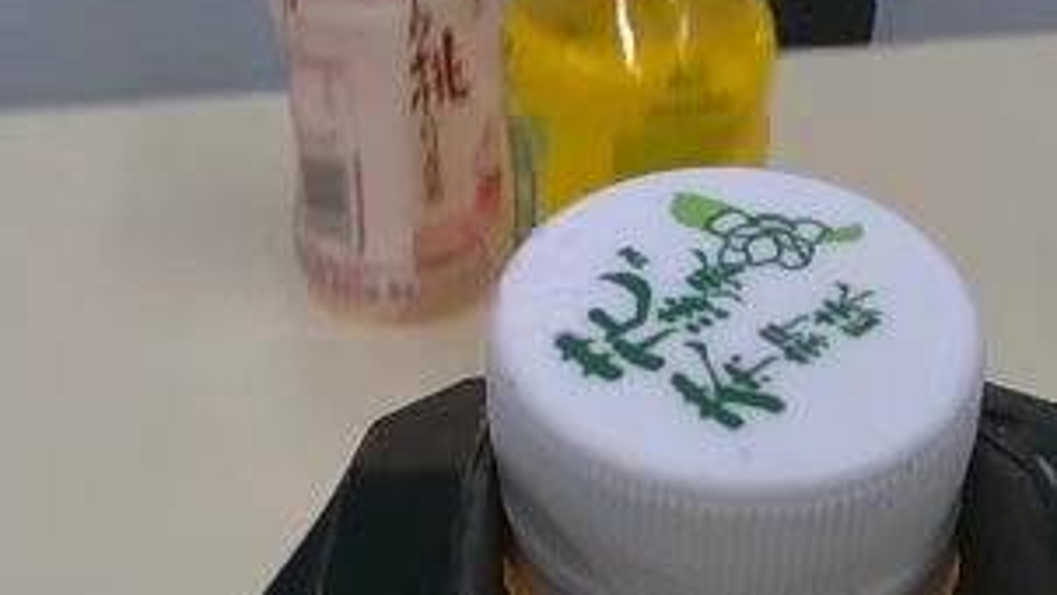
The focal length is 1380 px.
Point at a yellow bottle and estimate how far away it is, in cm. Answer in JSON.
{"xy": [638, 40], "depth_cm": 28.6}
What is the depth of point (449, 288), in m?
0.391
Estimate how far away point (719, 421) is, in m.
0.078
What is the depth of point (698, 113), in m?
0.290
